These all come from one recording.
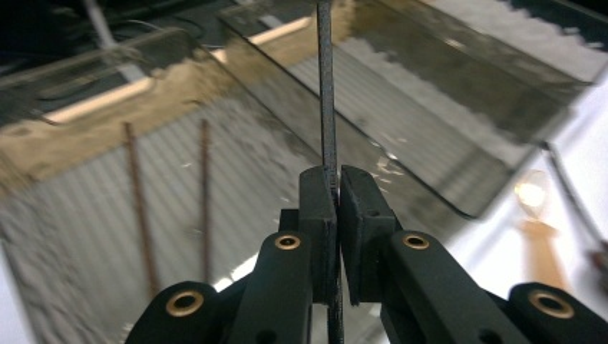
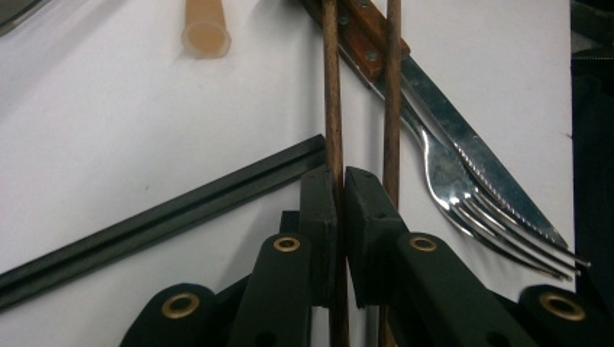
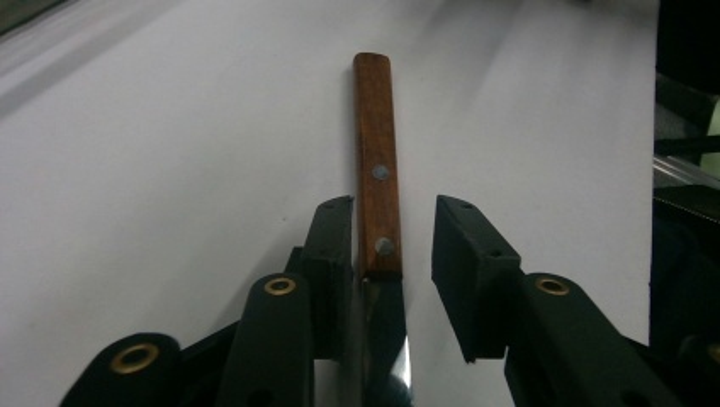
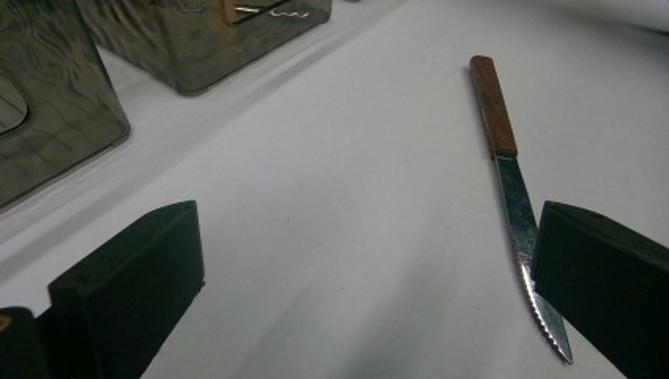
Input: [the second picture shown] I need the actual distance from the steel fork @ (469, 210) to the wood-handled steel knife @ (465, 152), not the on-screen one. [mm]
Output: 26 millimeters.
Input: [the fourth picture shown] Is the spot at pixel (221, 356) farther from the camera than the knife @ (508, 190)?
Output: No.
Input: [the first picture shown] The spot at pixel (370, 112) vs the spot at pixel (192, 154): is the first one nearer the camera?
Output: No.
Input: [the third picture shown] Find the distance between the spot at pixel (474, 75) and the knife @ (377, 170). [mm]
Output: 100 millimeters.
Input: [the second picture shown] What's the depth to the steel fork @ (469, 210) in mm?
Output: 125 millimeters.
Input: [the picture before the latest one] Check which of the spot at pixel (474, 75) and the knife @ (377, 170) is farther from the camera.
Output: The spot at pixel (474, 75).
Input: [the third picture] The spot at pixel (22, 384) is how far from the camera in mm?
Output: 92 millimeters.
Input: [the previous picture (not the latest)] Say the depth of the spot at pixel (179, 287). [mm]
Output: 110 millimeters.
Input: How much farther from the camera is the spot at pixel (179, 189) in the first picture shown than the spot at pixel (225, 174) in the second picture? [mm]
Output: 124 millimeters.
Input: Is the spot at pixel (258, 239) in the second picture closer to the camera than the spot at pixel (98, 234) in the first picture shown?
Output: Yes.
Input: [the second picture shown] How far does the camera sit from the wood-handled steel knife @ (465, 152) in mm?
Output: 136 millimeters.
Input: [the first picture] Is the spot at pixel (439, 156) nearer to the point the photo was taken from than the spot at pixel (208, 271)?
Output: No.
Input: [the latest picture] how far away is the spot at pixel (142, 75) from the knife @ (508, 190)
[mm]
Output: 225 millimeters.
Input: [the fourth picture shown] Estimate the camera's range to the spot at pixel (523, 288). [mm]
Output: 150 millimeters.
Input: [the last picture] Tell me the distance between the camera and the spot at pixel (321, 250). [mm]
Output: 151 millimeters.
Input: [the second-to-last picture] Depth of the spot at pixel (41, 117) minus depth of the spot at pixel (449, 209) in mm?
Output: 39 millimeters.
